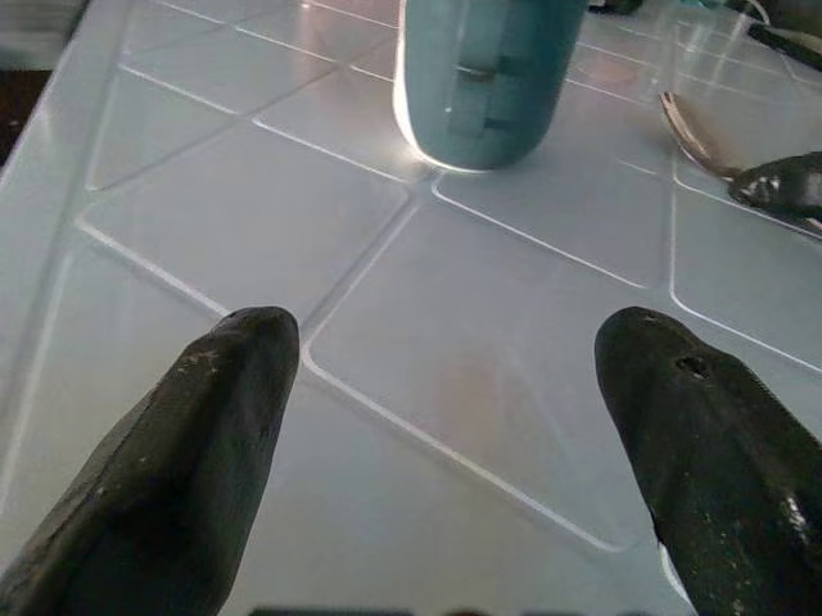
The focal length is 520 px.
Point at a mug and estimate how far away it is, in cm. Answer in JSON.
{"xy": [489, 77], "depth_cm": 19.7}
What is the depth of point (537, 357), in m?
0.157
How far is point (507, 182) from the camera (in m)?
0.237
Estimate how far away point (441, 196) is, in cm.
22.1
